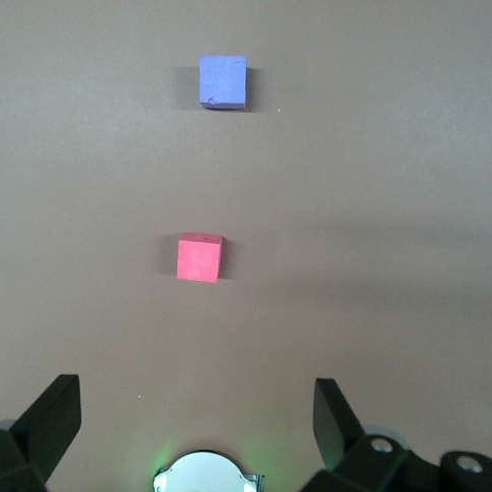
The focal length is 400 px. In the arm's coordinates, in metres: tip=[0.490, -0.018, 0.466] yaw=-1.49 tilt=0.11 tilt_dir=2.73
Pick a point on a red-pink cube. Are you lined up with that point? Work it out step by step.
Red-pink cube: pixel (200, 250)
Going straight down, the gripper lands at: (231, 234)
Gap right in the picture ≈ -0.044 m
Gap up in the picture ≈ -0.013 m
Picture right, in the arm's axes = (cos(yaw), sin(yaw)) = (cos(-1.49), sin(-1.49)) = (0.081, -0.997)
Picture up, in the arm's axes = (-sin(yaw), cos(yaw)) = (0.997, 0.081)
Move = gap right · picture right + gap up · picture up = -0.044 · (0.081, -0.997) + (-0.013) · (0.997, 0.081) = (-0.017, 0.043) m
Goal = tip + move = (0.490, -0.018) + (-0.017, 0.043) = (0.473, 0.025) m
Length of the move = √((-0.017)² + 0.043²) = 0.046 m
Lined up (within 0.02 m)? 0.046 ≥ 0.02, so no
